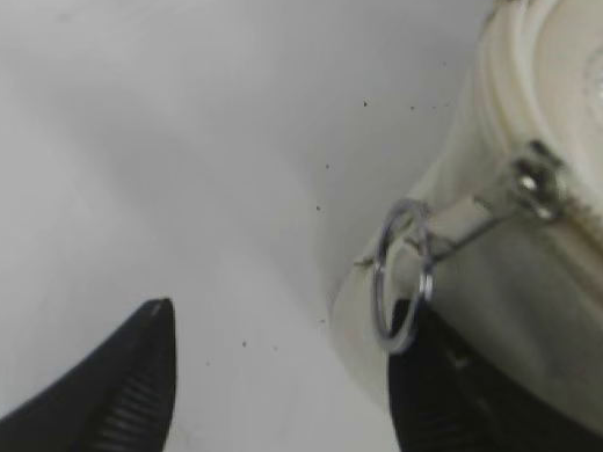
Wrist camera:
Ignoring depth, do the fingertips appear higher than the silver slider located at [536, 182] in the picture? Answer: no
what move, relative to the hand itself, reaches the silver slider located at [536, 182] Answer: 35 mm to the right, 44 mm up and 26 mm back
